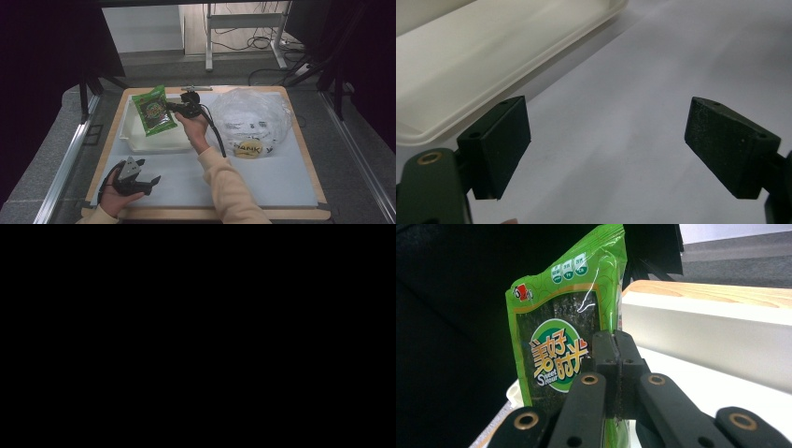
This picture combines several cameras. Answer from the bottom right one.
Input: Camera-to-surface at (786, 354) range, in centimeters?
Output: 17.0
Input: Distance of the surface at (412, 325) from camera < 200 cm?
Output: yes
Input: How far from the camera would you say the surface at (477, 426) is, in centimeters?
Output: 105.4
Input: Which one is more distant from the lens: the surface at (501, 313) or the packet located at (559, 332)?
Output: surface at (501, 313)
